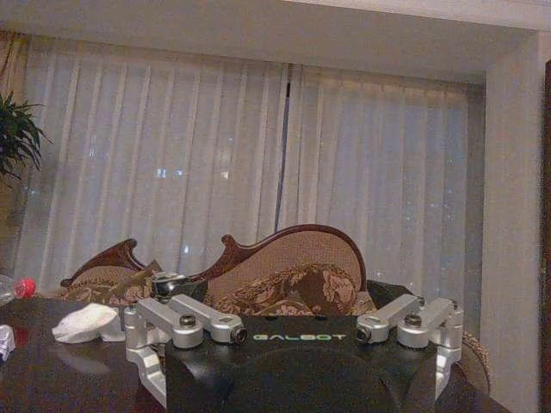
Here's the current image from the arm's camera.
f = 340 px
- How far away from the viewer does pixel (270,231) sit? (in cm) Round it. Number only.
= 261
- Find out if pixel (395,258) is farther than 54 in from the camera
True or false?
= true
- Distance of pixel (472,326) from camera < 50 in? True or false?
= false
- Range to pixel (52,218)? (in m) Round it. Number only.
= 2.55
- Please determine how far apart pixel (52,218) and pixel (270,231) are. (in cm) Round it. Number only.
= 167
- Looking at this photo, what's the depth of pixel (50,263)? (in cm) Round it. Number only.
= 252
